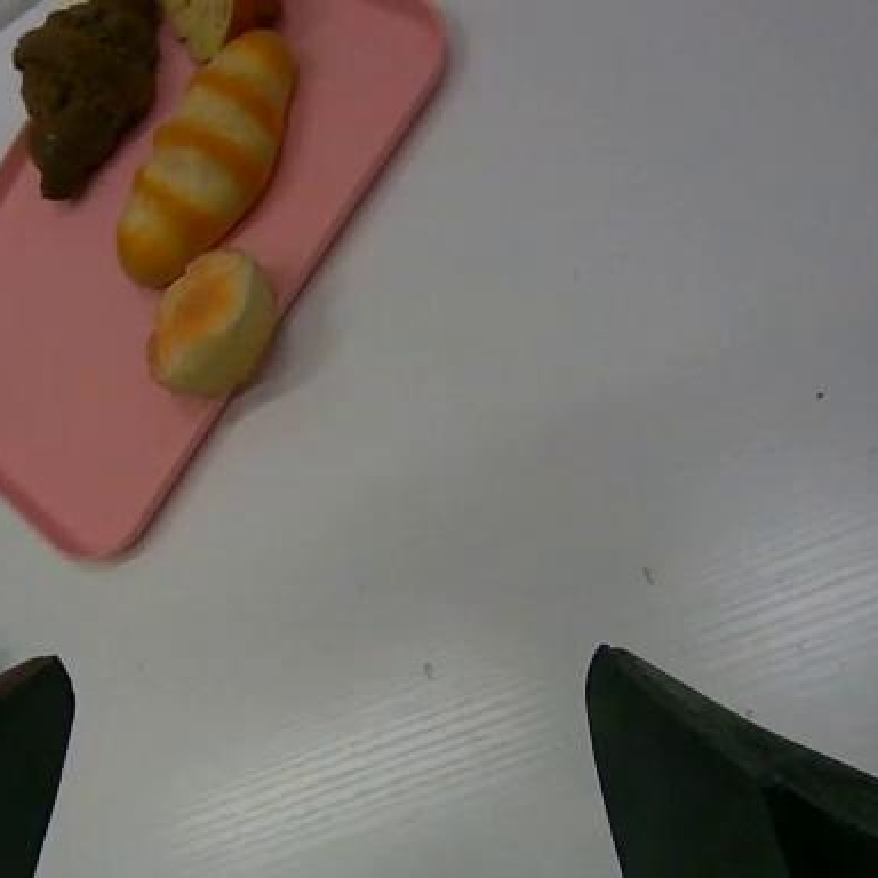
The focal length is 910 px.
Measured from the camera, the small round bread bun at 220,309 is 36.8 cm away.
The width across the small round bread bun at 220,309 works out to 4.9 cm.
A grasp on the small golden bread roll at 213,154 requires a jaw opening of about 5.3 cm.
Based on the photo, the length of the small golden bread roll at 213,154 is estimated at 12.7 cm.
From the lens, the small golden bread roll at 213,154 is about 40.4 cm away.
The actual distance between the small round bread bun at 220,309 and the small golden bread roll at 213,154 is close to 8.8 cm.
